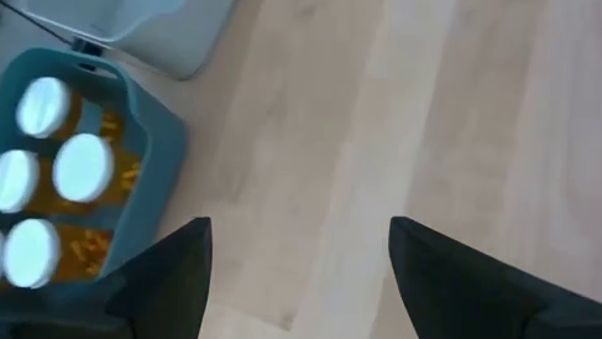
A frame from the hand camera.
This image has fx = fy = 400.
Seen from the camera, which is farther off, the spot at (230, 224) or the spot at (480, 214)?
The spot at (230, 224).

57 centimetres: is the spot at (381, 170) farther than that from the camera?
No.

What's the straight distance from the spot at (59, 230) over to the spot at (213, 60)? Round it.
17 centimetres.

Need to know how much deeper the spot at (213, 60) is than the spot at (108, 66). Round it.
7 centimetres.

Is the spot at (59, 230) more in the foreground than the spot at (76, 217)?
Yes.

What is the distance between the spot at (108, 66) and the spot at (480, 214), measured point to point? Round it.
24 centimetres.

